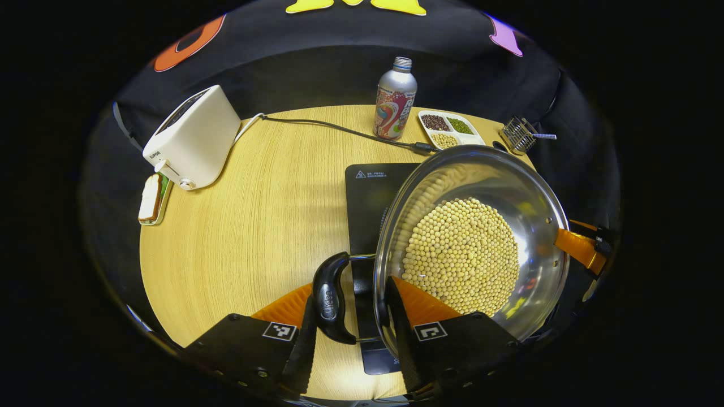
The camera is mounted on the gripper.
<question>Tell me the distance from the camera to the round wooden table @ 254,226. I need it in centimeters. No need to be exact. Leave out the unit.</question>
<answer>23</answer>
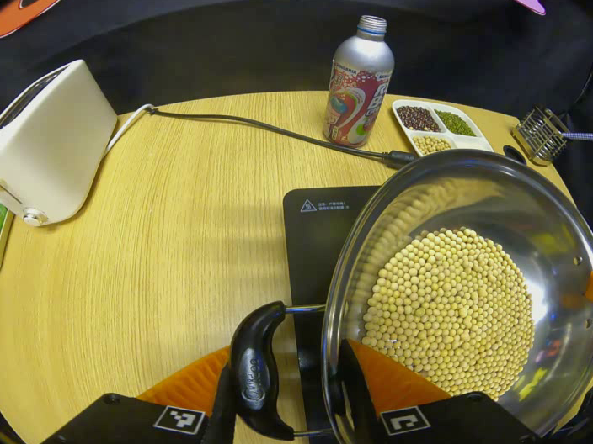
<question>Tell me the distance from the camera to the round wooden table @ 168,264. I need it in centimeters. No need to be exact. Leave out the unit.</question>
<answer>22</answer>
